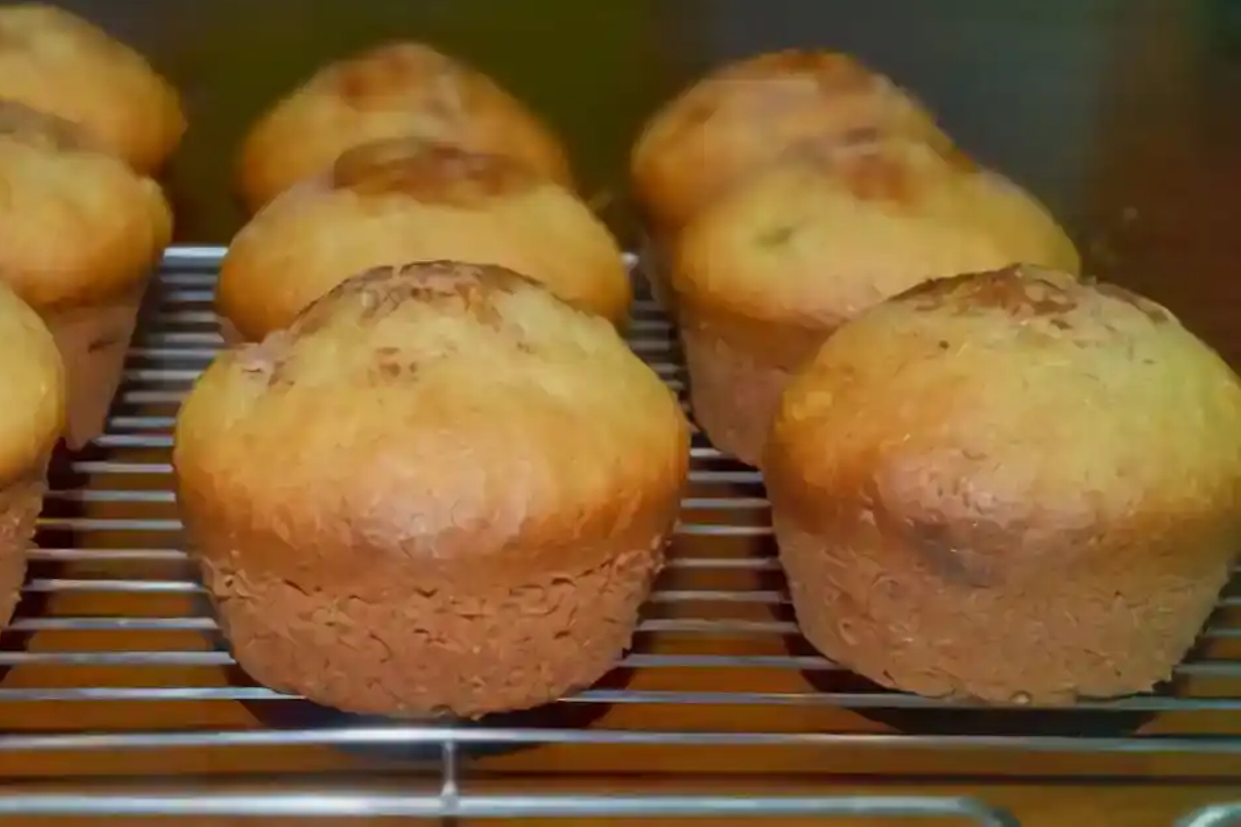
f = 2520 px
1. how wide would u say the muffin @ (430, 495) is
Side to side, the width of the muffin @ (430, 495) is about 7.6 centimeters.
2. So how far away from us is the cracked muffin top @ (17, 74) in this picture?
From the viewpoint of this photo, the cracked muffin top @ (17, 74) is 51.8 centimeters away.
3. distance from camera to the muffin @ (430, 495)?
The muffin @ (430, 495) has a depth from the camera of 36.6 centimeters.
